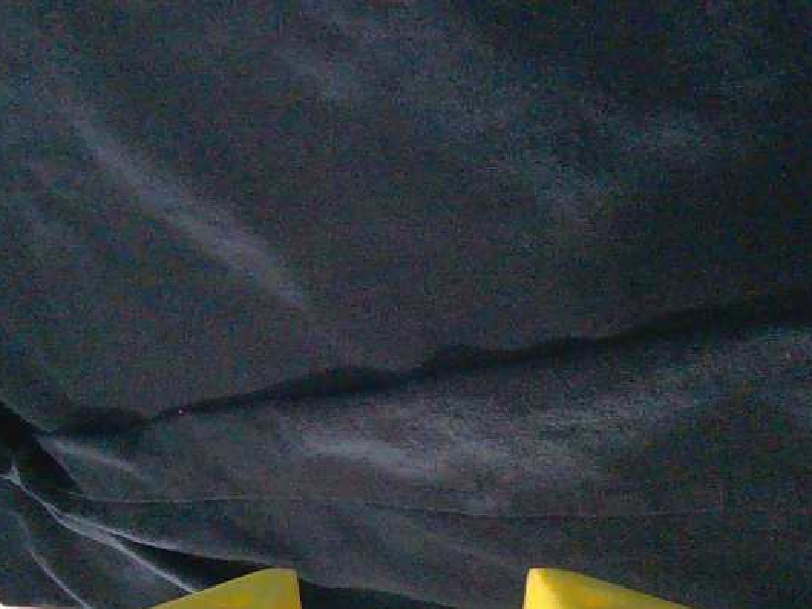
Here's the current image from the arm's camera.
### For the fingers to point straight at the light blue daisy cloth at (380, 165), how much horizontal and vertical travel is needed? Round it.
No light blue daisy cloth visible.

### Find the cloth. Give the pixel, then the depth in mm.
(402, 230), 157 mm

